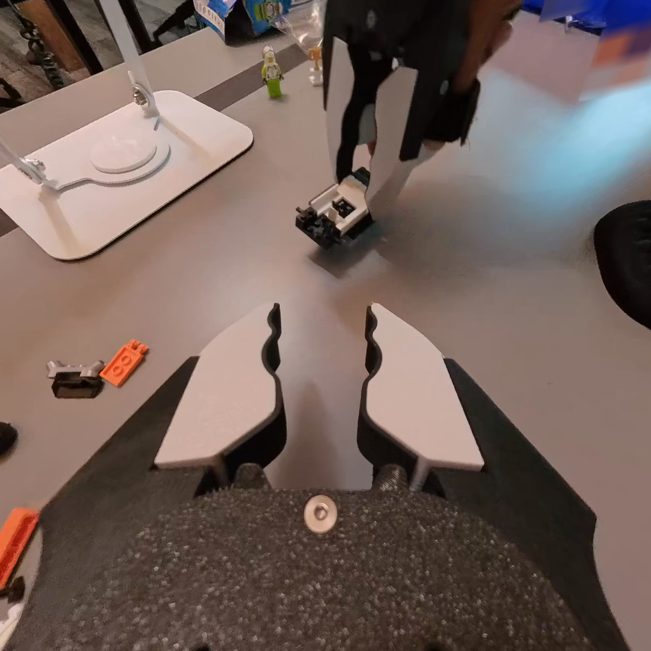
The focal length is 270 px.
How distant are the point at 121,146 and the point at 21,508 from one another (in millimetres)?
309

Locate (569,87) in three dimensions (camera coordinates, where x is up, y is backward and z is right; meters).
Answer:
(0.292, -0.335, 0.300)

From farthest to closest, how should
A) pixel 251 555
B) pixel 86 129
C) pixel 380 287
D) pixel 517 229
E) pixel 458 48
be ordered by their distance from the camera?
1. pixel 86 129
2. pixel 517 229
3. pixel 380 287
4. pixel 458 48
5. pixel 251 555

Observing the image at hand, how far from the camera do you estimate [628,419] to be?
6.69 inches

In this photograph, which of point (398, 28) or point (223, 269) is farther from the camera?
point (223, 269)

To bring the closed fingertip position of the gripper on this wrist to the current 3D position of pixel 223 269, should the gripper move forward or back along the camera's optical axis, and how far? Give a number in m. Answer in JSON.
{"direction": "forward", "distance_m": 0.080}

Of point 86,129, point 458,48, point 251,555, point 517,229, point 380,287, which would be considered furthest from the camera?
point 86,129

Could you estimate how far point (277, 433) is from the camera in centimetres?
7.2

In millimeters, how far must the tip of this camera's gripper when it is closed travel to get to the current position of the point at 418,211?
166

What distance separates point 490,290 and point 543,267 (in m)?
0.052

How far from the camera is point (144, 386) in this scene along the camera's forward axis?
0.183 m

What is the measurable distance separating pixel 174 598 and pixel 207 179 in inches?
12.24

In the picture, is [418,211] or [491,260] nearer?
[491,260]

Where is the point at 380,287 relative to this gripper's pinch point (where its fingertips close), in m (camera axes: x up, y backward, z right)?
(0.021, -0.071, 0.045)

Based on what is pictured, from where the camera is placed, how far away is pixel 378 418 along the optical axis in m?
0.071

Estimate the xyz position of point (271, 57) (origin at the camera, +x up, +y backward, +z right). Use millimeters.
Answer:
(298, -304, -60)

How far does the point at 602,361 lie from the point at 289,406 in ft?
0.702

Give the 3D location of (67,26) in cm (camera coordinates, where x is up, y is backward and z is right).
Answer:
(129.1, -118.0, -111.5)

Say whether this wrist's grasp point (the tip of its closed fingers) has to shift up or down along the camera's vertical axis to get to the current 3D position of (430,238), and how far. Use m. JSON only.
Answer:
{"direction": "up", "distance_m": 0.066}

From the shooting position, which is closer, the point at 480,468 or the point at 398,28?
the point at 480,468

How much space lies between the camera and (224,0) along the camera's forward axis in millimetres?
370

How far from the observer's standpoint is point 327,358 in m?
0.190

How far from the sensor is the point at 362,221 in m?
0.220

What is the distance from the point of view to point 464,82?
148 mm

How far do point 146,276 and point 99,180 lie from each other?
12.4cm

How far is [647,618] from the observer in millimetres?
131

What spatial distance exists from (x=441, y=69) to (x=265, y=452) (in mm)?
178
